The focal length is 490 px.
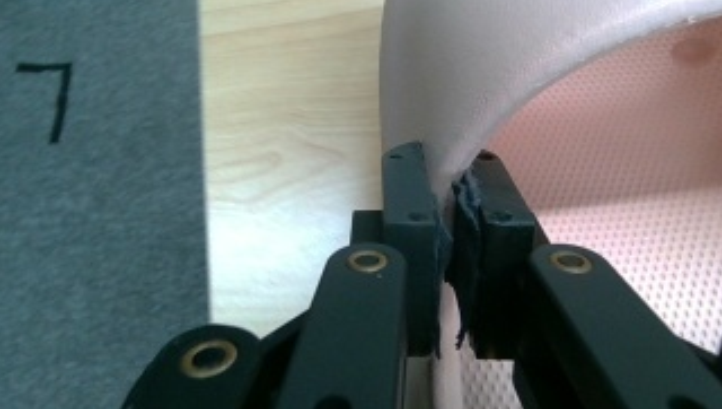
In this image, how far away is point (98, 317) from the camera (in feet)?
2.61

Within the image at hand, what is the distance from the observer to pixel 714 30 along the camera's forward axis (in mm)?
165

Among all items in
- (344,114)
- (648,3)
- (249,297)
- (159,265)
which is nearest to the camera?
(648,3)

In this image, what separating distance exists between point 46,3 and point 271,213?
1.04m

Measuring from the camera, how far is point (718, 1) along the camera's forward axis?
6.6 cm

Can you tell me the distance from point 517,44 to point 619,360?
0.05m

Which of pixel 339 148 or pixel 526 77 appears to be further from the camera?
pixel 339 148

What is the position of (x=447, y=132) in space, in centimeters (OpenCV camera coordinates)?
(1.7, -1.4, 9.4)

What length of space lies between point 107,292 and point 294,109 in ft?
2.41

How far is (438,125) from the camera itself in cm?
9.7

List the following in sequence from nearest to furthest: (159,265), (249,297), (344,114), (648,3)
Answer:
(648,3), (249,297), (344,114), (159,265)

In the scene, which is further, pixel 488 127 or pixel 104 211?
pixel 104 211

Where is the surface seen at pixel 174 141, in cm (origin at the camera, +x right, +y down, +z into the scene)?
(-33.2, -11.4, 88.7)

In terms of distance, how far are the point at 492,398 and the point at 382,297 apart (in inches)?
2.63

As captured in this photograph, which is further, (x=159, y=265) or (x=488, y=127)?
(x=159, y=265)

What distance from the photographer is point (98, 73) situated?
3.018 feet

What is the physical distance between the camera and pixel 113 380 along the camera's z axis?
77.1 cm

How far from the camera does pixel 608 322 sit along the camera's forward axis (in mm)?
61

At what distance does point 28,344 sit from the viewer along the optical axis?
78.3cm

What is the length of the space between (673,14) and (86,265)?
905 mm

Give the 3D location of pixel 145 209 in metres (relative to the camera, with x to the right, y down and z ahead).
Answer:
(-0.365, 0.007, 0.849)

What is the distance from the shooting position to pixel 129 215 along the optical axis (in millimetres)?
845

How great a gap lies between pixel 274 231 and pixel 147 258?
2.343 ft
